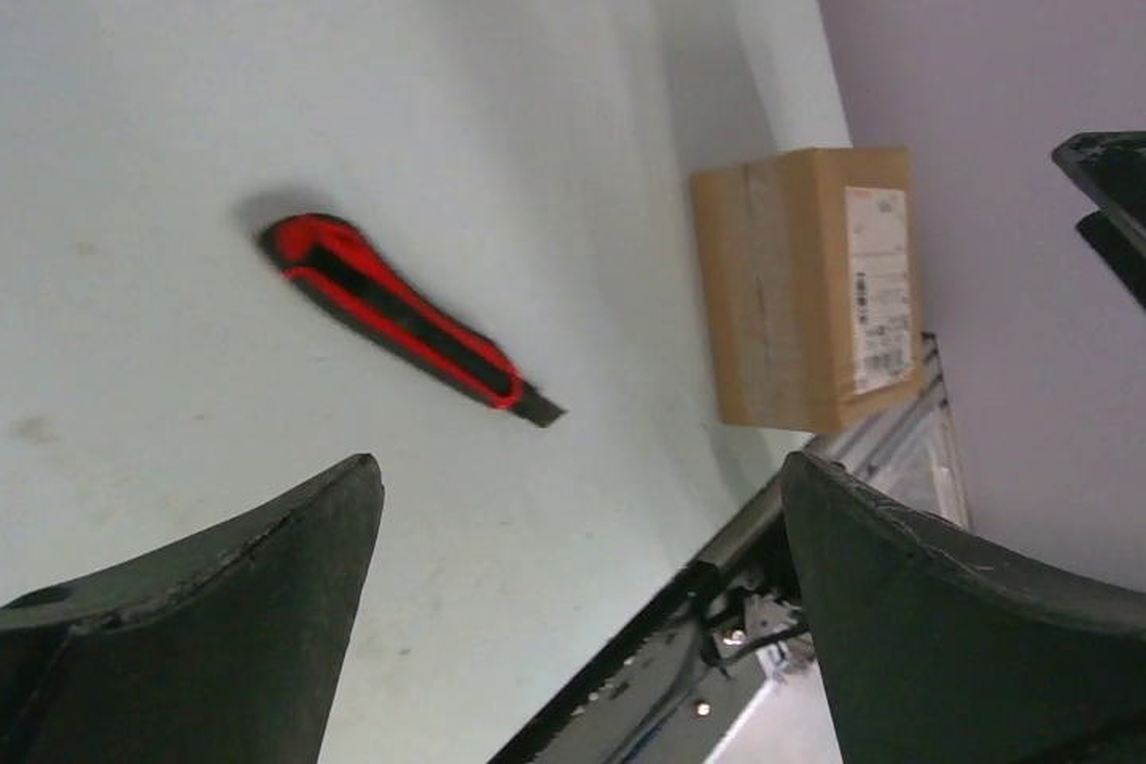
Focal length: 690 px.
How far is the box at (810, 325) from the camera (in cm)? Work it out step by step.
True size ≈ 17.4 cm
Opposite edges: (797, 149), (819, 432)
Size in the image = √((819 − 797)² + (432 − 149)²) = 284 px
Distance = focal length × true size / size in the image = 690 × 17.4 / 284 = 42.3 cm
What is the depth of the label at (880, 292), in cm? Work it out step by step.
True size ≈ 12.8 cm
Opposite edges: (874, 188), (886, 385)
Size in the image = √((886 − 874)² + (385 − 188)²) = 197 px
Distance = focal length × true size / size in the image = 690 × 12.8 / 197 = 44.8 cm
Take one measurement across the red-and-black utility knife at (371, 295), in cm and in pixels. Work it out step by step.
True size ≈ 14.5 cm
Opposite edges: (282, 220), (510, 412)
Size in the image = √((510 − 282)² + (412 − 220)²) = 298 px
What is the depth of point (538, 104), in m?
0.39
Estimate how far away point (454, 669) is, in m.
0.37
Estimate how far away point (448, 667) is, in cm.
36.6
